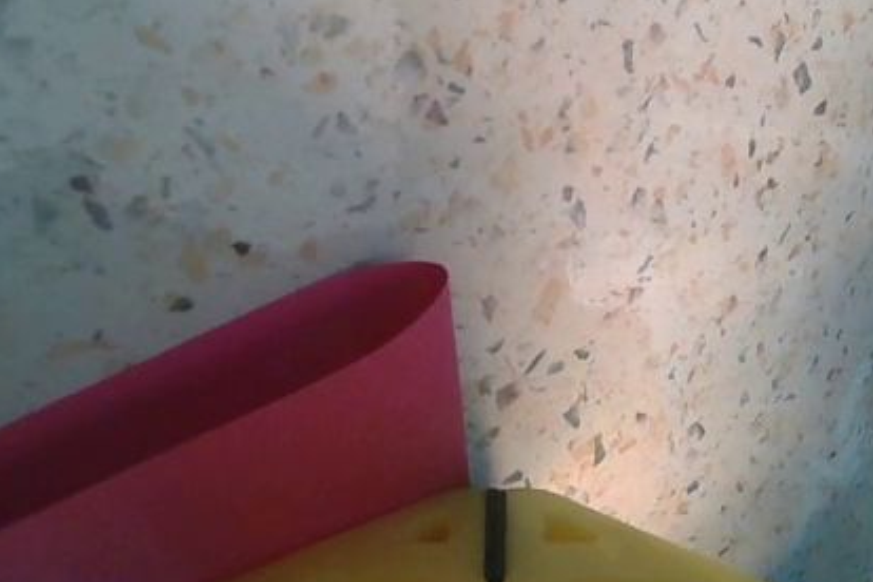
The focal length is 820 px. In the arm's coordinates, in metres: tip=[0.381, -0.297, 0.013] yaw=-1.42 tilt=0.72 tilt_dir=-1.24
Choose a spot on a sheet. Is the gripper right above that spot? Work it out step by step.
Sheet: at (129, 500)
Where the gripper would land: (482, 517)
Gap right in the image ~ -0.037 m
Gap up in the image ~ 0.024 m
Image right, in the arm's axes = (cos(yaw), sin(yaw)) = (cos(-1.42), sin(-1.42)) = (0.150, -0.989)
Image up, in the arm's axes = (-sin(yaw), cos(yaw)) = (0.989, 0.150)
Move = gap right * image right + gap up * image up = -0.037 * (0.150, -0.989) + 0.024 * (0.989, 0.150) = (0.018, 0.040) m
Target = tip + move = (0.381, -0.297) + (0.018, 0.040) = (0.399, -0.257) m
Distance to move = sqrt(0.018**2 + 0.040**2) = 0.044 m
Lined up (within 0.02 m)? 0.044 >= 0.02, so no
